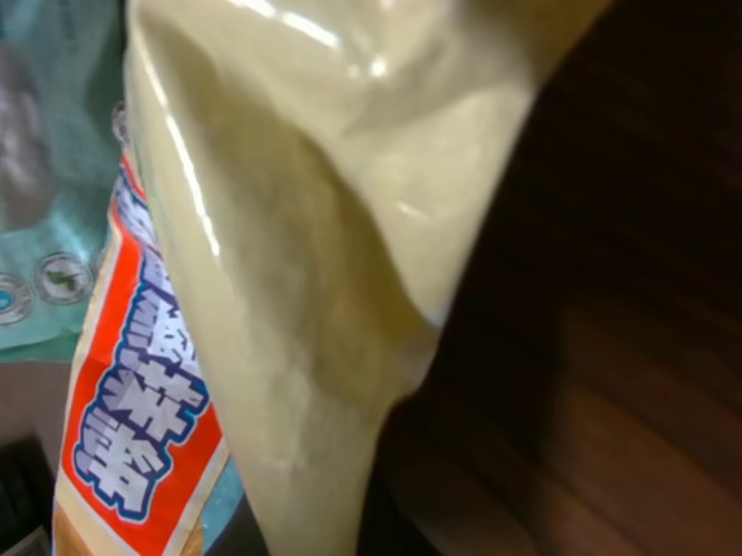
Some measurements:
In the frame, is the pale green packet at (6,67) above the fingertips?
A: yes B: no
A: yes
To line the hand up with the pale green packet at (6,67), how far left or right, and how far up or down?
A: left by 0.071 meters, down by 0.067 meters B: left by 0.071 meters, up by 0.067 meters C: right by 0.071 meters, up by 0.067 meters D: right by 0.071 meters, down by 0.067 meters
B: left by 0.071 meters, up by 0.067 meters
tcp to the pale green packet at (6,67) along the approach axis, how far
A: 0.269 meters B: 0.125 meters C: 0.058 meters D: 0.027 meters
C: 0.058 meters
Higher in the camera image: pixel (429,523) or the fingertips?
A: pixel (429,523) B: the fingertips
B: the fingertips
